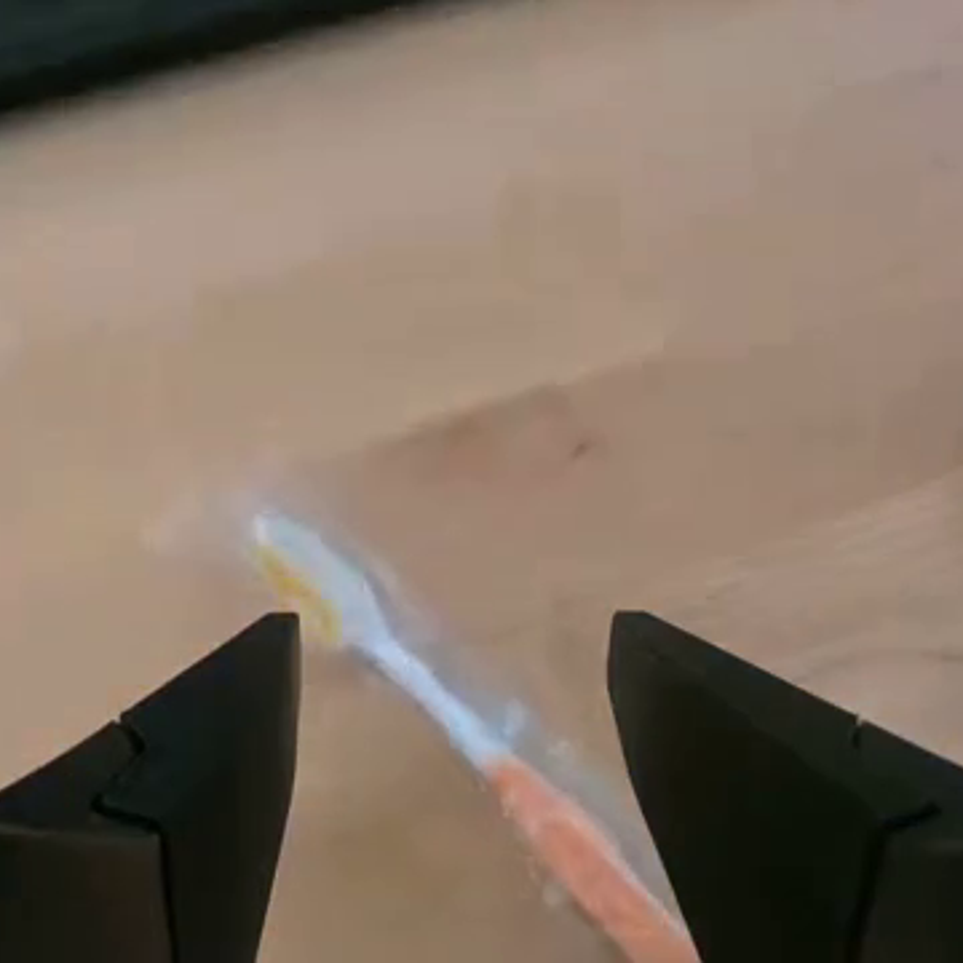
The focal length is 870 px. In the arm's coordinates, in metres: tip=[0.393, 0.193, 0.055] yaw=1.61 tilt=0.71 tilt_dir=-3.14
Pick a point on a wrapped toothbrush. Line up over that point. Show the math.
Wrapped toothbrush: at (429, 710)
Spot straight below the gripper: (415, 702)
Error right in the picture: about 0.003 m
Error up in the picture: about -0.002 m
Picture right, in the arm's axes = (cos(yaw), sin(yaw)) = (cos(1.61), sin(1.61)) = (-0.039, 0.999)
Picture up, in the arm's axes = (-sin(yaw), cos(yaw)) = (-0.999, -0.039)
Move = error right * picture right + error up * picture up = 0.003 * (-0.039, 0.999) + (-0.002) * (-0.999, -0.039) = (0.002, 0.003) m
Goal = tip + move = (0.393, 0.193) + (0.002, 0.003) = (0.395, 0.196) m
Distance to move = sqrt(0.002^2 + 0.003^2) = 0.004 m
Lined up to begin with (within 0.02 m)? 0.004 < 0.02, so yes
